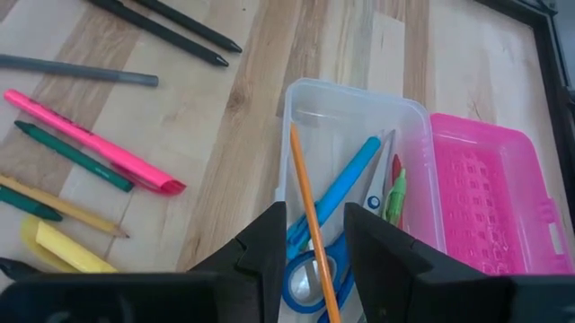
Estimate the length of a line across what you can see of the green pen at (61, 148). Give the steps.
Physical span ≈ 8.9 cm
Edges: (15, 121), (131, 188)
Span in the image = √((131 − 15)² + (188 − 121)²) = 134 px
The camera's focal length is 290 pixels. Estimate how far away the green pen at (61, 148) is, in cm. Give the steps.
Depth = focal length × physical span / span in the image = 290 × 8.9 / 134 = 19.3 cm
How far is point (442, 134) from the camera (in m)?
0.298
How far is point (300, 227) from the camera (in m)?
0.220
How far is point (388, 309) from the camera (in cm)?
7.0
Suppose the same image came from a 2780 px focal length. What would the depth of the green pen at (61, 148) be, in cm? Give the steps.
Depth = focal length × physical span / span in the image = 2780 × 8.9 / 134 = 184.6 cm
